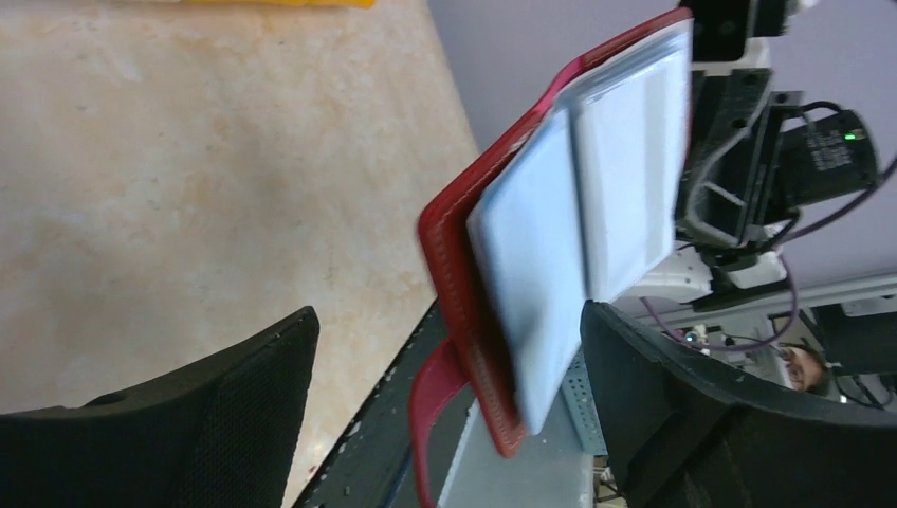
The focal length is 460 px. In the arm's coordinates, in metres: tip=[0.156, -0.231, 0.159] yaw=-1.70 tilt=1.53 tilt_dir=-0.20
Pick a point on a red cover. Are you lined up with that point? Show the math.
Red cover: at (472, 359)
Going straight down, the gripper lands at: (456, 313)
Offset right in the image: about -0.006 m, ignoring height (the point only appears right of the landing spot because of the viewpoint)
Offset up in the image: about -0.019 m
Image right, in the arm's axes = (cos(yaw), sin(yaw)) = (cos(-1.70), sin(-1.70)) = (-0.129, -0.992)
Image up, in the arm's axes = (-sin(yaw), cos(yaw)) = (0.992, -0.129)
Move = offset right * image right + offset up * image up = -0.006 * (-0.129, -0.992) + (-0.019) * (0.992, -0.129) = (-0.018, 0.008) m
Target = tip + move = (0.156, -0.231) + (-0.018, 0.008) = (0.138, -0.223) m
Length of the move = sqrt((-0.018)^2 + 0.008^2) = 0.01970 m
Lined up (within 0.02 m)? 0.01970 < 0.02, so yes
